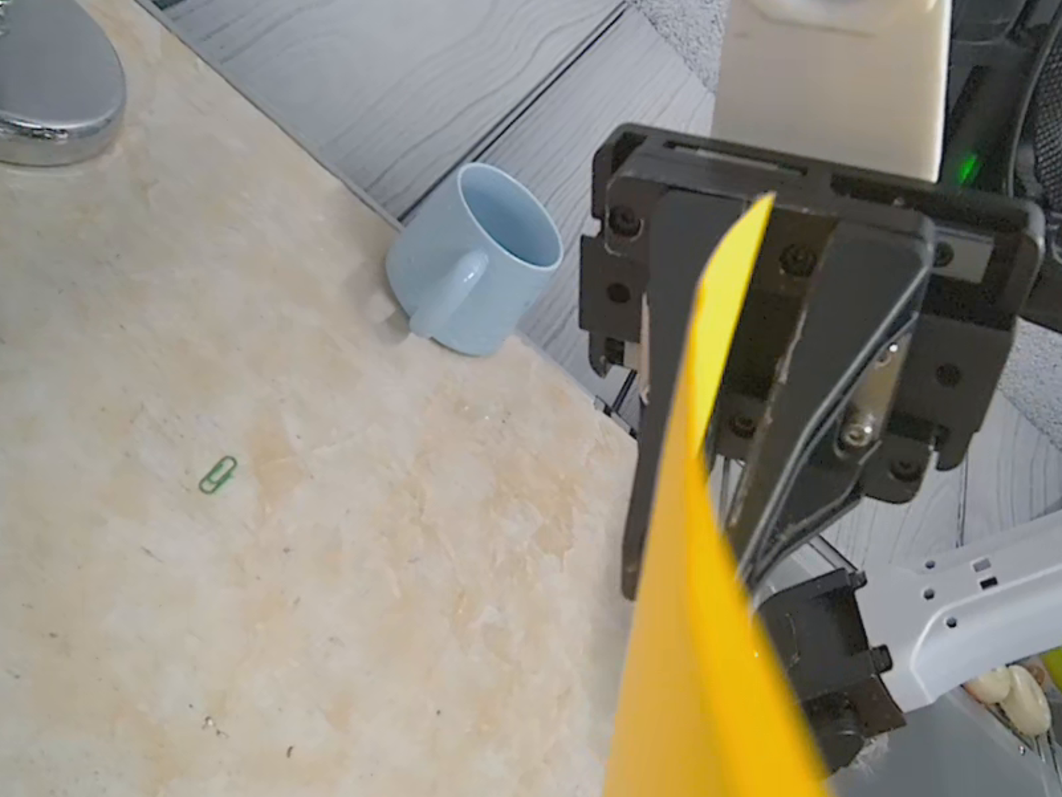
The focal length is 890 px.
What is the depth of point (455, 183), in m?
0.583
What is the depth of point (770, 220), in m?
0.183
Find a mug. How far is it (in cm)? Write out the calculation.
Position in the image: (476, 253)
Opposite edges: (417, 333), (523, 187)
Size in pixels = sqrt((523 - 417)^2 + (333 - 187)^2) = 180 px
Real size: about 12.4 cm
Depth = focal length * real size / size in pixels = 890 * 12.4 / 180 = 61.3 cm
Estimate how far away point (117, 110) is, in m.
0.501
